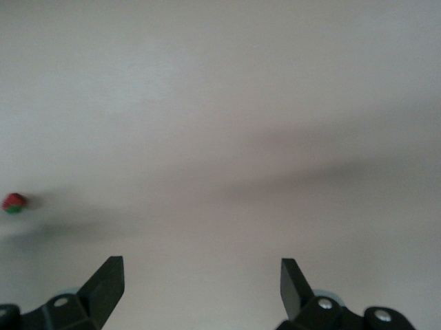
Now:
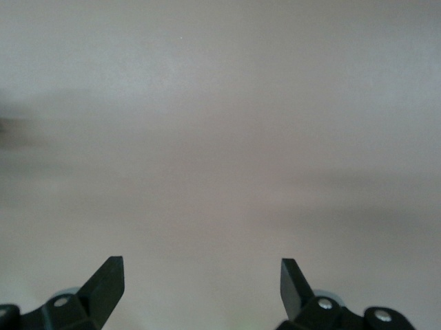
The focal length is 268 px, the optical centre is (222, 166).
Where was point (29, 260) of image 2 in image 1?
out of view
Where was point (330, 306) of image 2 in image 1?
on the gripper
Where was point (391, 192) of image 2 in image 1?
out of view
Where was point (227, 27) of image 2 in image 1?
[319, 18]
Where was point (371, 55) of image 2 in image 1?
out of view
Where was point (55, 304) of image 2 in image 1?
on the gripper
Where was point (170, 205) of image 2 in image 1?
[278, 244]
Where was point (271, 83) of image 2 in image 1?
[384, 75]
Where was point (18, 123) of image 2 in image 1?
[81, 188]
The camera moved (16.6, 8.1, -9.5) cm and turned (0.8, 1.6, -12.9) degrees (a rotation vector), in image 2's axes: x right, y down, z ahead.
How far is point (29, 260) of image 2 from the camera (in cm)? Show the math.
In image 1: out of view, so can't triangulate
Depth by eye ≈ 64.6 cm
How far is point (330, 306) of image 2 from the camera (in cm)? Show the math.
In image 1: it moves with the camera, so can't triangulate
Depth by eye ≈ 10.1 cm
